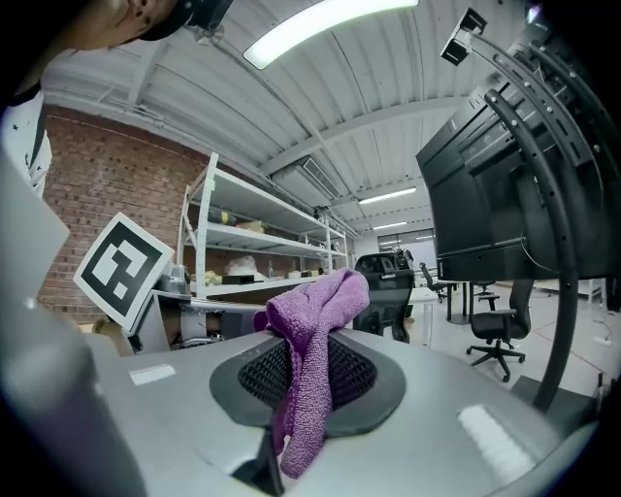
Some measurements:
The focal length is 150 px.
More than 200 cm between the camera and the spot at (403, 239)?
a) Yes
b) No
a)
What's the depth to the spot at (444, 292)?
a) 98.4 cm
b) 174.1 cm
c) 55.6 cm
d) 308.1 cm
d)
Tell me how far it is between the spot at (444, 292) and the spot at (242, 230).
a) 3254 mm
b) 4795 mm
b)
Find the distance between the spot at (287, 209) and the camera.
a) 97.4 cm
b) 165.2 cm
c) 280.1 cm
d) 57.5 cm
b)
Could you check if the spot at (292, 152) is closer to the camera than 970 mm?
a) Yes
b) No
b)
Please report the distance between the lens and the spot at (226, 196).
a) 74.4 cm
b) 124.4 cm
b)
